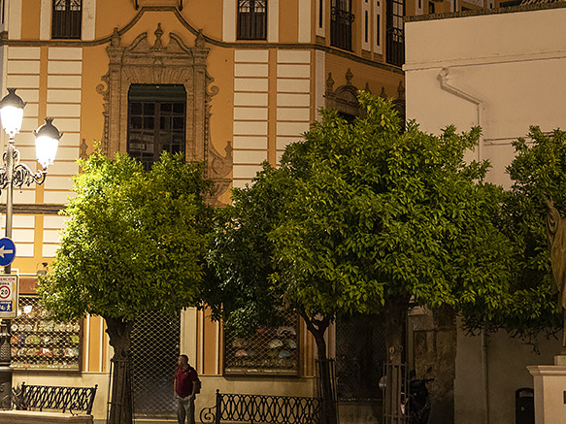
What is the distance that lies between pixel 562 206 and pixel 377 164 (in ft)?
10.8

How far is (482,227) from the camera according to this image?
1985 centimetres

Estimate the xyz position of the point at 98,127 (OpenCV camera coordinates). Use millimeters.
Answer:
(-4451, -2036, 31727)

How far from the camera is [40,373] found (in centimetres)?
3108

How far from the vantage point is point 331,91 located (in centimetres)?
3252

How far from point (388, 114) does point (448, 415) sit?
10720mm

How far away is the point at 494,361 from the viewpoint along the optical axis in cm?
2726

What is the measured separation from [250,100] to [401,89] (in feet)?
15.6

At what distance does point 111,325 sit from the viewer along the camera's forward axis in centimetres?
2329

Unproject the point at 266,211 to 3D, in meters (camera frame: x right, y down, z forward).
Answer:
(-0.31, -0.02, 24.48)

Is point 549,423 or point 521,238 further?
point 521,238

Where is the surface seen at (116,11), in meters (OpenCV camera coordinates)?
(-4.08, -4.92, 32.10)

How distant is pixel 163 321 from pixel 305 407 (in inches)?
283

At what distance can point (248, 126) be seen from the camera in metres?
31.9

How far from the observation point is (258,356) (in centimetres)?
3078

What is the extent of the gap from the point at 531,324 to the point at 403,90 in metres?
12.7

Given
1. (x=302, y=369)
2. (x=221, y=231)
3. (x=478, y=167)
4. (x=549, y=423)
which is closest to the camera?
(x=549, y=423)

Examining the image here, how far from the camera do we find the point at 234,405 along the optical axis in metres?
26.9

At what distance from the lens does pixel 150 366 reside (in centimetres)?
3185

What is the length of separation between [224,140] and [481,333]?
822 cm

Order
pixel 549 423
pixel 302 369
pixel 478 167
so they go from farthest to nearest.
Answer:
pixel 302 369 → pixel 478 167 → pixel 549 423

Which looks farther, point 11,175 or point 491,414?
point 491,414
